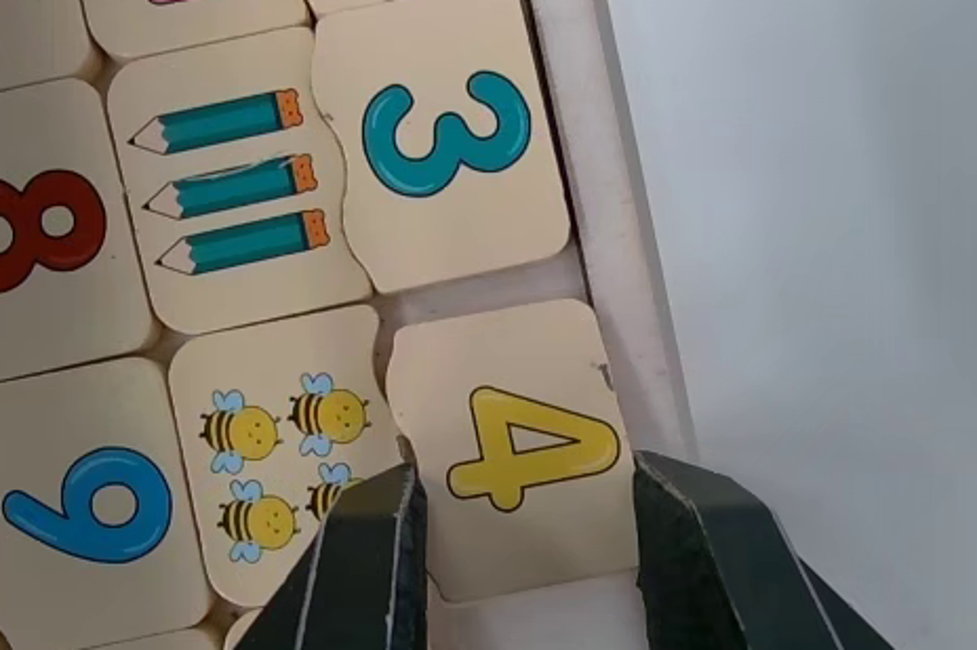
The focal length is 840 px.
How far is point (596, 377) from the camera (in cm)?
10.4
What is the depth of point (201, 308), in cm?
10.6
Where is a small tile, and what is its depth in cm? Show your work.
Location: (68, 455)
Opposite edges: (51, 375), (108, 642)
Span in pixels = sqrt((108 - 51)^2 + (642 - 375)^2) = 273 px
Real span: about 3.5 cm
Distance = focal length * real span / span in pixels = 840 * 3.5 / 273 = 10.8 cm
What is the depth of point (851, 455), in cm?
11.3
